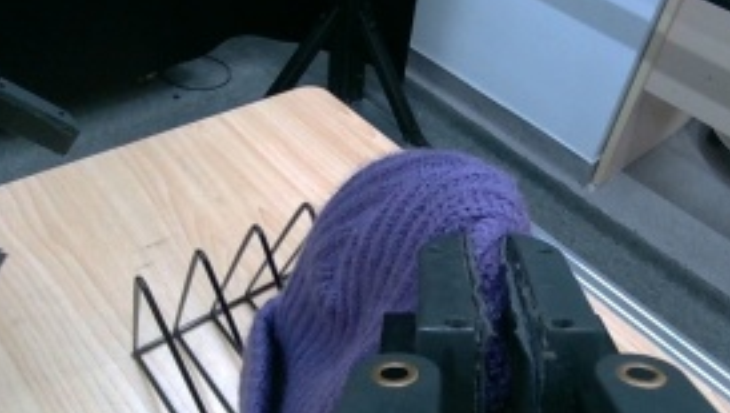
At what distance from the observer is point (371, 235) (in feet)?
0.457

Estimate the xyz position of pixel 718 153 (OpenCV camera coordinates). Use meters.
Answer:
(1.126, -0.174, 1.733)

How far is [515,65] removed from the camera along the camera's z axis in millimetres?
1613

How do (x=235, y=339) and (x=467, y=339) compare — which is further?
(x=235, y=339)

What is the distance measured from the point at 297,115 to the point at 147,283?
278mm

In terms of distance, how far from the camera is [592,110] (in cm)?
147.3

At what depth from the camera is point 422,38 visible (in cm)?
186.4

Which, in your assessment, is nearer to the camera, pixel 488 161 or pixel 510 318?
pixel 510 318

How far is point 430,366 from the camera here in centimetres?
6.9

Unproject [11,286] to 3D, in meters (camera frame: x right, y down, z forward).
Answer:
(-0.282, 0.066, 0.501)

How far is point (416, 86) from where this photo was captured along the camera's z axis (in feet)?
6.280

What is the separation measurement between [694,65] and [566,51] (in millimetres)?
323

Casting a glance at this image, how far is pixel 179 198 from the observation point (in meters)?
0.588

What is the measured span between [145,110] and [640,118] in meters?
1.385

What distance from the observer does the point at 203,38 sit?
1.809 meters

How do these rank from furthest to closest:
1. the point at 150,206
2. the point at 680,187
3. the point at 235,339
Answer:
the point at 680,187, the point at 150,206, the point at 235,339

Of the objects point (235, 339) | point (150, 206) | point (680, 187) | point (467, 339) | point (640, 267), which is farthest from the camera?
point (680, 187)

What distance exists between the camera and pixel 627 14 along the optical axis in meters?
1.300

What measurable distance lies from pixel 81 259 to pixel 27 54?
1.247 metres

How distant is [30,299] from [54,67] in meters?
1.304

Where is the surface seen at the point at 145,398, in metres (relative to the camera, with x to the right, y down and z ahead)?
(-0.157, 0.139, 0.430)

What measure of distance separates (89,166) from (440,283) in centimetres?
59.9

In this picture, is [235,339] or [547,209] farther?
[547,209]
